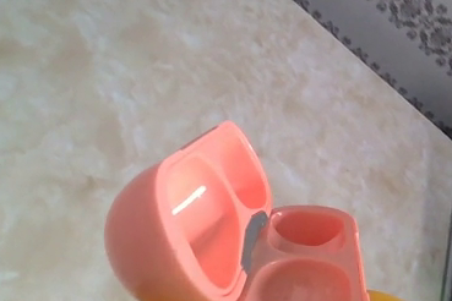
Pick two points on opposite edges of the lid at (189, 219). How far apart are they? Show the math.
Physical span ≈ 2.1 cm
Endpoints: (156, 165), (237, 296)
Span in the image = √((237 − 156)² + (296 − 165)²) = 154 px
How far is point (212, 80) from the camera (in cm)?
48.6
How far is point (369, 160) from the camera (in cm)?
56.7
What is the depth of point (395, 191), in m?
0.567
